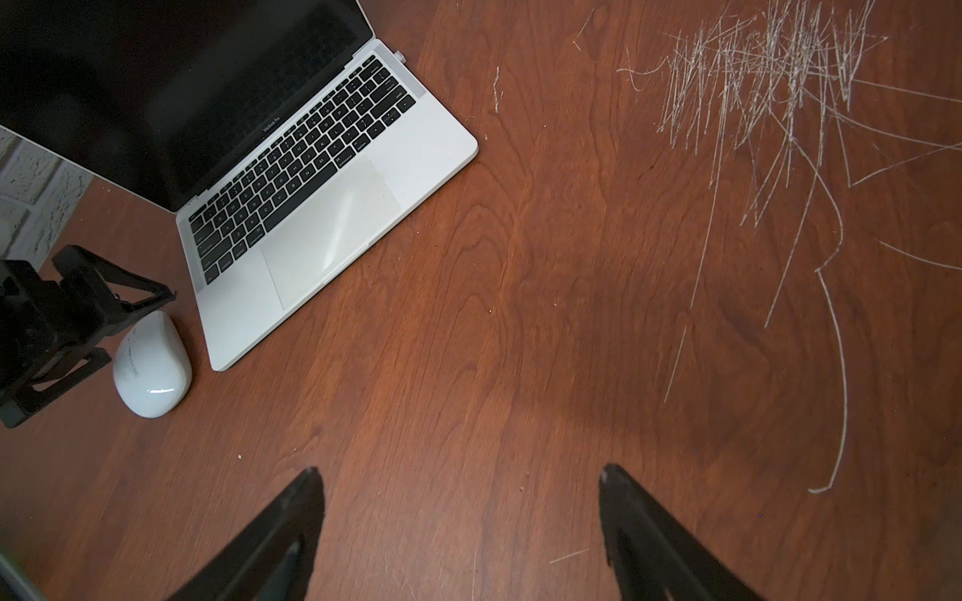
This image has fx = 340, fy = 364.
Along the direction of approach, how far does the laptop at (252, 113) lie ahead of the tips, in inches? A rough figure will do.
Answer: 14 in
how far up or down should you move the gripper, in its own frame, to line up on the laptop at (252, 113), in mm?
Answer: Up: 89 mm
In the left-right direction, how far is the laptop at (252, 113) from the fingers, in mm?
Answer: Left: 238 mm
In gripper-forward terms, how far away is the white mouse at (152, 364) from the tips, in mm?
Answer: 187 mm
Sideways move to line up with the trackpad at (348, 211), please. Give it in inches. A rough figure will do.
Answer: Left: 4 in
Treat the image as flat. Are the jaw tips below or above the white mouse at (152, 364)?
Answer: Below
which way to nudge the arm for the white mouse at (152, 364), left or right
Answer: Left
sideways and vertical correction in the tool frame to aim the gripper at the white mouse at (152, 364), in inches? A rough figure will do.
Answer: Left: 11 in, then down: 4 in
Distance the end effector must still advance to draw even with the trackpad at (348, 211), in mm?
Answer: 258 mm
